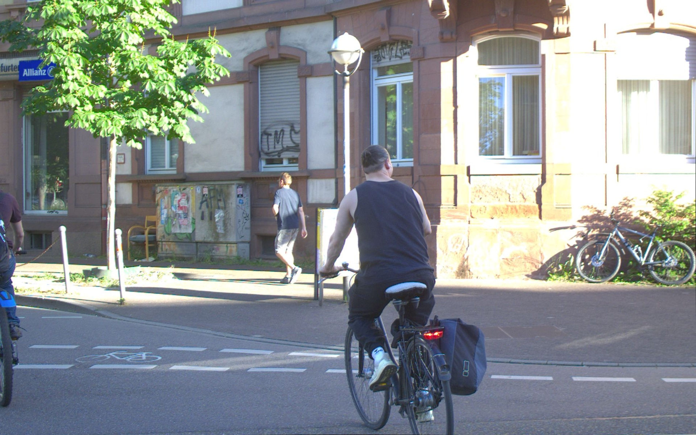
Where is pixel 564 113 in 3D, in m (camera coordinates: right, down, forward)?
(3.32, -1.50, 18.82)

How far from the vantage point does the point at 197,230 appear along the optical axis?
2388cm

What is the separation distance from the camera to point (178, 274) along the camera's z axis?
22.5 m

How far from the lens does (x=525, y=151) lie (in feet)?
63.2

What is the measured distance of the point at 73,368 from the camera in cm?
1127

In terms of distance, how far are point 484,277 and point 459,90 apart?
290cm

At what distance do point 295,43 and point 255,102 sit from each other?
147 centimetres

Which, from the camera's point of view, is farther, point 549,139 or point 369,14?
point 369,14

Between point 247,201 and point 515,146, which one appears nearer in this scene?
point 515,146

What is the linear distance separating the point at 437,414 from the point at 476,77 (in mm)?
12754

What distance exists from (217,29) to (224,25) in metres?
0.22

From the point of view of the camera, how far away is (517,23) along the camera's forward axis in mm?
18941

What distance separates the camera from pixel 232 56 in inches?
766

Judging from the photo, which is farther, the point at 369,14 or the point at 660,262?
the point at 369,14

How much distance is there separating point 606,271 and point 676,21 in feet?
13.0

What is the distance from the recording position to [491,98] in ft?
64.3

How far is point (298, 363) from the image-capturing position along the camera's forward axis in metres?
12.1

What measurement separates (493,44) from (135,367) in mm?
9856

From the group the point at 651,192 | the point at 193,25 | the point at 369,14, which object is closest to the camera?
the point at 651,192

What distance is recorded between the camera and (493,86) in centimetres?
1951

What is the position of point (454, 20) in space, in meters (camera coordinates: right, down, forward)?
(1.61, -2.85, 18.50)

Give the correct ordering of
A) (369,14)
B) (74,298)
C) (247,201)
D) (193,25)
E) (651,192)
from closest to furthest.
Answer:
(74,298), (651,192), (369,14), (247,201), (193,25)

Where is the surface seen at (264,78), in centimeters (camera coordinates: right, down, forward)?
(-153, -252, 2334)
